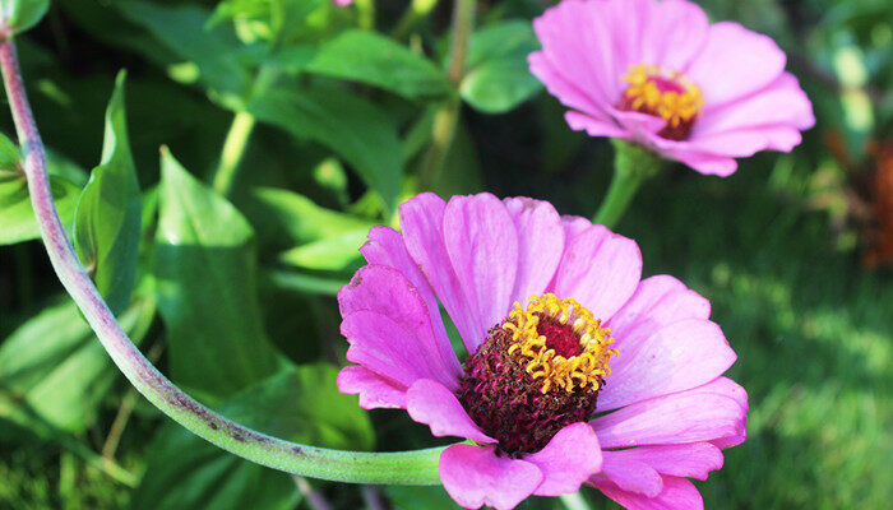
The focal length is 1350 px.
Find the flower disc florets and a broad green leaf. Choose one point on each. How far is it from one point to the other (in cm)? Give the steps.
Flower disc florets: pixel (536, 372), depth ≈ 23.9 cm
Broad green leaf: pixel (207, 288), depth ≈ 30.4 cm
Difference in the image plane ≈ 7.1 cm
Depth difference = 30.4 − 23.9 = 6.5 cm
Total distance = √(difference in the image plane² + depth difference²) = √(7.1² + 6.5²) = 9.6 cm
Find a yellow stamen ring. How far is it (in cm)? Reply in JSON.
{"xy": [547, 356], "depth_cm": 24.0}
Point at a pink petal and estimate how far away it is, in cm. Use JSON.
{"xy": [436, 260], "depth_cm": 24.3}
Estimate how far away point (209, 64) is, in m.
0.342
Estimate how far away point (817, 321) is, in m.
0.447
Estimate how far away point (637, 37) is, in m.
0.317
